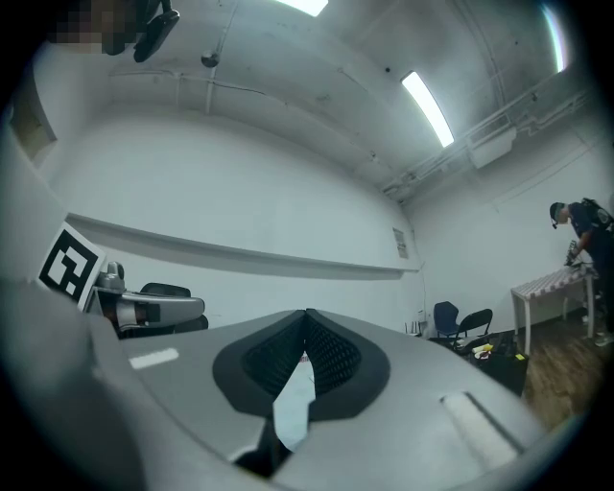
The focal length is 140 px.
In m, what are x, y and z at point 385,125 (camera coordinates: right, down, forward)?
(1.117, -1.693, 1.597)

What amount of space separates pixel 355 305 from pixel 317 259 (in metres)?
0.790

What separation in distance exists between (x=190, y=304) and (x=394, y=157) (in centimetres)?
297.1

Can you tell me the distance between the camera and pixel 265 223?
47.44 inches

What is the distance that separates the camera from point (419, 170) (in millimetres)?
2108

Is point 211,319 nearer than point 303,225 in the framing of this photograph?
Yes

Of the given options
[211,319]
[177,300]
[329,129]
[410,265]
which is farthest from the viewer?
[410,265]

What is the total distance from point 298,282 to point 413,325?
2.078 metres

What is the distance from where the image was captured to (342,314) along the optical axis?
1.459 meters

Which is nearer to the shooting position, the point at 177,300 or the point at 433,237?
the point at 177,300

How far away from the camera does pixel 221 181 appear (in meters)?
1.113

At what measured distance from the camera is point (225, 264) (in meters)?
1.094

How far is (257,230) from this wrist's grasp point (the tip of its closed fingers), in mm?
1130

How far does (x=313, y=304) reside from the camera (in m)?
1.345

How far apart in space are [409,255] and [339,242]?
1746mm

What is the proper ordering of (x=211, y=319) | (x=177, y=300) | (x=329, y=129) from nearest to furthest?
1. (x=177, y=300)
2. (x=211, y=319)
3. (x=329, y=129)

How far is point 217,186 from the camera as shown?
42.61 inches

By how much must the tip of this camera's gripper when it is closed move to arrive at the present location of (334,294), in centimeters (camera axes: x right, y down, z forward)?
(29.6, 51.4, 139.3)

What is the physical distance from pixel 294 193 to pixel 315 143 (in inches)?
37.93

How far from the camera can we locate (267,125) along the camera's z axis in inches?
59.85

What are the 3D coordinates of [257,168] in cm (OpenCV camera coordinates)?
(-51.2, -76.1, 134.6)

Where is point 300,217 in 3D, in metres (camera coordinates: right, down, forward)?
(-0.067, -0.250, 1.412)

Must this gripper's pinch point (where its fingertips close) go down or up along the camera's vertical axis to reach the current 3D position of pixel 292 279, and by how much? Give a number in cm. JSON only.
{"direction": "down", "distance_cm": 29.7}

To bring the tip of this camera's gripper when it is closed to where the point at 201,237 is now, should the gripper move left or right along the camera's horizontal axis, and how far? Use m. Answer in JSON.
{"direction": "left", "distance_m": 0.760}

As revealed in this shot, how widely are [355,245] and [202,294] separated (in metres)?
1.602

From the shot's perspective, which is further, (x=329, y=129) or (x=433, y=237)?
(x=433, y=237)

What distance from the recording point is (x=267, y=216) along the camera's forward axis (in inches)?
48.62
